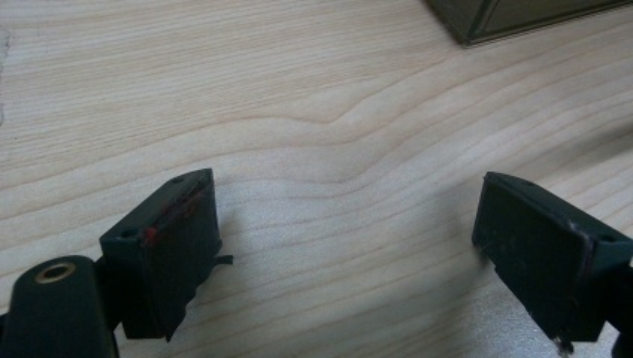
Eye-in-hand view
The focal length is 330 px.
[request] Estimate the distance from the camera to point (344, 309). Measure in millimeters.
[reply] 114 millimeters
[request] Estimate the distance from the camera to the box seen at (521, 15). Measure in millimeters.
[reply] 166 millimeters
[request] Estimate the distance from the camera to point (451, 211). Measure in millimeters.
[reply] 131 millimeters
[request] Estimate the distance from the camera to point (512, 212). Measure in millimeters.
[reply] 84 millimeters
[request] Estimate the distance from the camera to point (235, 312). Measure in millimeters.
[reply] 112 millimeters
